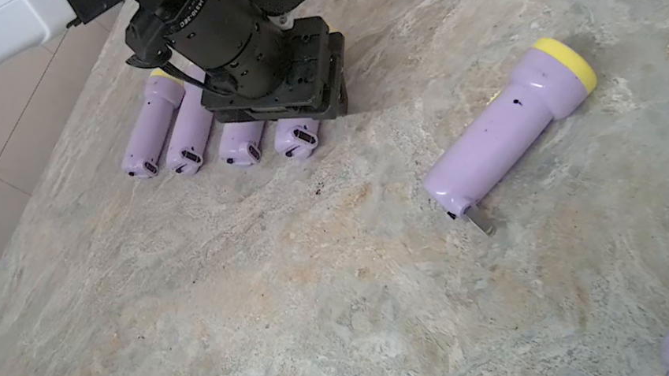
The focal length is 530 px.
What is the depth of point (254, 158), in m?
0.503
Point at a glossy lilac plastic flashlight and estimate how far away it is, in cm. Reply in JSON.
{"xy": [555, 79], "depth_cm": 32.9}
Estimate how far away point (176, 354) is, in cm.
45.3
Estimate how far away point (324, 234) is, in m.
0.423
